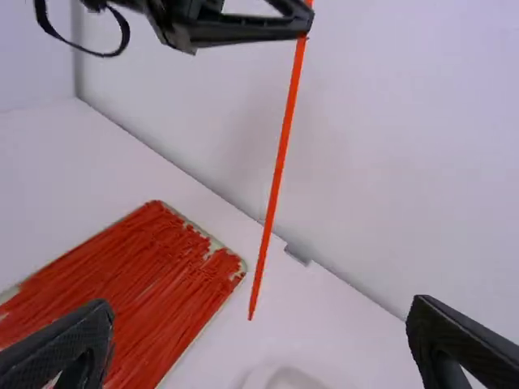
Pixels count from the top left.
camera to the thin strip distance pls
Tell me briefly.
Roughly 21.7 cm.

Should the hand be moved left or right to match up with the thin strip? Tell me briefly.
Right.

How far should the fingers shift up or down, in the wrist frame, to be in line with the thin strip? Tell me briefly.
A correction of 7.4 cm up.

